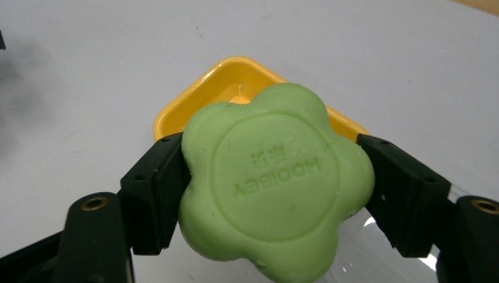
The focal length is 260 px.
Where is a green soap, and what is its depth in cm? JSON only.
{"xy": [283, 179], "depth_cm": 6.8}
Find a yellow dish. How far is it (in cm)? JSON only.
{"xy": [238, 78], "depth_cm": 20.1}
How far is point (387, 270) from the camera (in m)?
0.15
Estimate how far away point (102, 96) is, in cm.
23.3
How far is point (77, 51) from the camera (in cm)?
26.4
